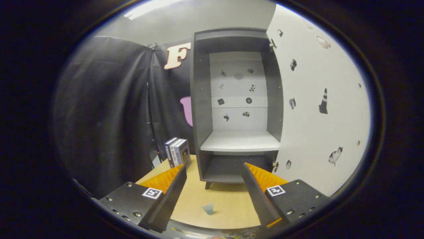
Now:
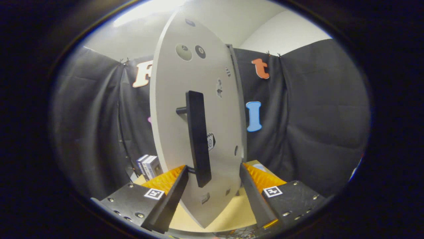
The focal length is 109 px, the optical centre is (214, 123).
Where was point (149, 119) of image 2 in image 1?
[181, 101]
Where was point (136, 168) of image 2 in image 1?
[161, 152]
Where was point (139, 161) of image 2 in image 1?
[167, 144]
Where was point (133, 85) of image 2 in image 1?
[165, 67]
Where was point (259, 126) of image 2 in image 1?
hidden
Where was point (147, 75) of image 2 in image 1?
[179, 57]
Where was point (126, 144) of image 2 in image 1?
[153, 126]
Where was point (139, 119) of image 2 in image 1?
[171, 101]
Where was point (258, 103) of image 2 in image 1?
hidden
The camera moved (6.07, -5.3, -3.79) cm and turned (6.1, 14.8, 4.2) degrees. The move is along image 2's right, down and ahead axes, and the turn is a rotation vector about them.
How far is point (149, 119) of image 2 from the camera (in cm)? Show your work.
In image 1: (181, 101)
Lens distortion: too large to triangulate
Depth ~ 78.0 cm
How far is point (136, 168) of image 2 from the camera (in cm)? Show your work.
In image 1: (161, 152)
Lens distortion: too large to triangulate
Depth ~ 76.2 cm
